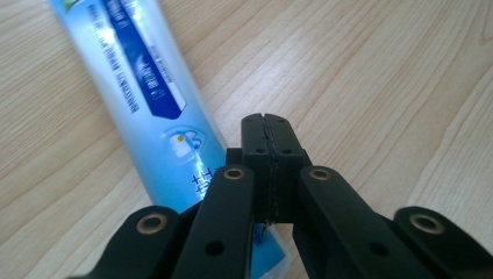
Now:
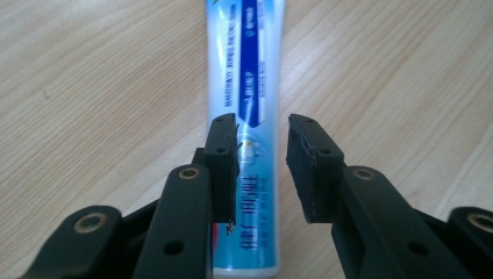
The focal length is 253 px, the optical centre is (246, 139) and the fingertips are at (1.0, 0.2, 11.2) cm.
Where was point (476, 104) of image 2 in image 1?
[432, 103]
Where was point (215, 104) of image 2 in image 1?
[120, 115]
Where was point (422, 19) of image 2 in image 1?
[370, 12]
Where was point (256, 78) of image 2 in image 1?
[153, 65]
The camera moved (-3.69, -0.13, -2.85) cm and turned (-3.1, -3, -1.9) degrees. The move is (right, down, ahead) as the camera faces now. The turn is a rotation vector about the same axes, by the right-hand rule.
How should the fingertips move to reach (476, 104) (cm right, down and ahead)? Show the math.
Match in image 1: (432, 103)
Lens distortion: small
Without the rotation = (432, 103) rotated by (3.1, 3, 1.9) degrees = (456, 94)
Shift in x = 456 − 476 = -20 px
Pixels from centre = 456 − 246 = 210 px
Depth = (focal length × move right − pixels from centre × move ahead) / shift = (253 × (-3.69) − 210 × (-2.85)) / (-20) = (-933.57 − (-598.5)) / (-20) = -335.07 / (-20) = 16.8 cm
Right of the camera = (x − centre x) × depth / focal length = (476 − 246) × 16.8 / 253 = 15.3 cm
Down from the camera = (y − centre y) × depth / focal length = (104 − 139) × 16.8 / 253 = -2.3 cm
From the fingertips = (right, down, depth) − fingertips = (15.3, -2.3, 16.8) − (1.0, 0.2, 11.2) = (14.3, -2.5, 5.6) cm
If I closed now, would that point be between the fingertips? no
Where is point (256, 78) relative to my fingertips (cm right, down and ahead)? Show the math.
Match in image 1: (153, 65)
Lens distortion: small
Without the rotation = (153, 65) rotated by (3.1, 3, 1.9) degrees = (169, 48)
Shift in x = 169 − 256 = -87 px
Pixels from centre = 169 − 246 = -77 px
Depth = (focal length × move right − pixels from centre × move ahead) / shift = (253 × (-3.69) − (-77) × (-2.85)) / (-87) = (-933.57 − 219.45) / (-87) = -1153.02 / (-87) = 13.3 cm
Right of the camera = (x − centre x) × depth / focal length = (256 − 246) × 13.3 / 253 = 0.5 cm
Down from the camera = (y − centre y) × depth / focal length = (78 − 139) × 13.3 / 253 = -3.2 cm
From the fingertips = (right, down, depth) − fingertips = (0.5, -3.2, 13.3) − (1.0, 0.2, 11.2) = (-0.5, -3.4, 2.1) cm
If I closed now, would that point be between the fingertips? no
